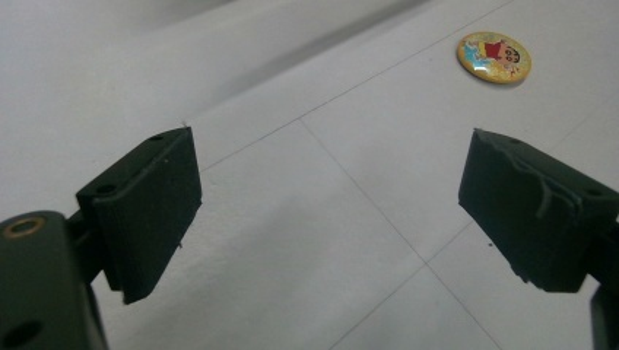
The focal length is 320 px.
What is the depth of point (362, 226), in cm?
14.0
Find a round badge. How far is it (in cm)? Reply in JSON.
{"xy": [492, 56], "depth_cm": 18.9}
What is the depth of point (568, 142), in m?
0.170
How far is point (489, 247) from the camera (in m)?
0.140
